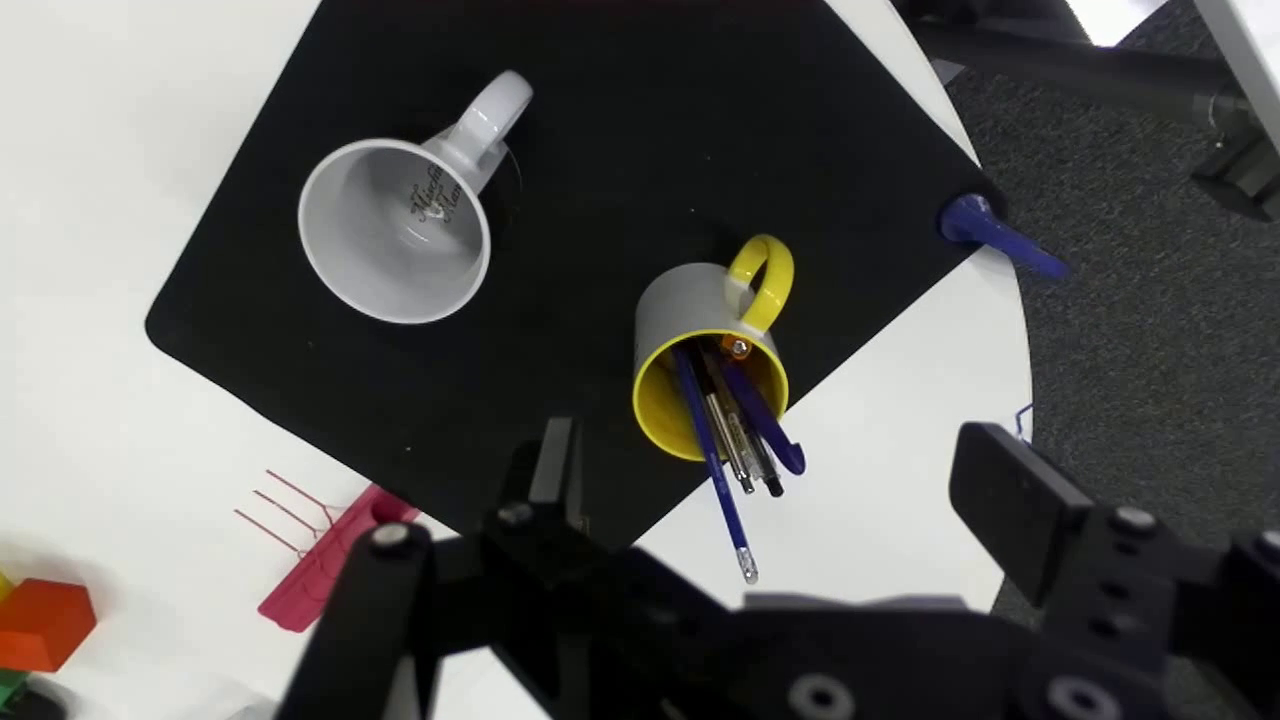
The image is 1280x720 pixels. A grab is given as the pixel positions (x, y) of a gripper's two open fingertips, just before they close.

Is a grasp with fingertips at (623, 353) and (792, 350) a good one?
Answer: Yes

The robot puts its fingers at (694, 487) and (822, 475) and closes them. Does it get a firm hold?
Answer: Yes

